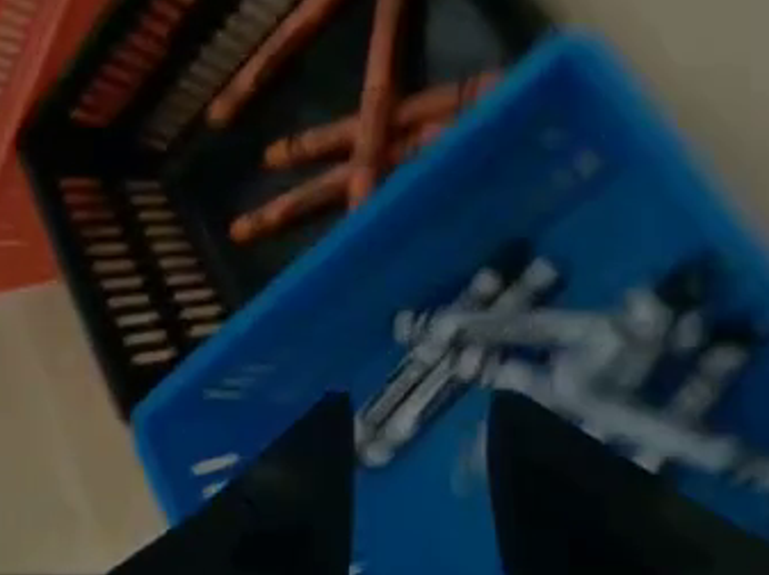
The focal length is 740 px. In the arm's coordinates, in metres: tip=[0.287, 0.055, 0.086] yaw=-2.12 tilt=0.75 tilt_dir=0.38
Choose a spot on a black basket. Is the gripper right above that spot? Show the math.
Black basket: pixel (149, 179)
Going straight down, the gripper lands at: (601, 385)
Error right in the image ≈ -0.163 m
Error up in the image ≈ 0.067 m
Image right, in the arm's axes = (cos(yaw), sin(yaw)) = (cos(-2.12), sin(-2.12)) = (-0.522, -0.853)
Image up, in the arm's axes = (-sin(yaw), cos(yaw)) = (0.853, -0.522)
Move = error right · image right + error up · image up = -0.163 · (-0.522, -0.853) + 0.067 · (0.853, -0.522) = (0.142, 0.104) m
New position = tip + move = (0.287, 0.055) + (0.142, 0.104) = (0.429, 0.159) m
Distance to move = √(0.142² + 0.104²) = 0.176 m
Lined up (within 0.02 m)? 0.176 ≥ 0.02, so no
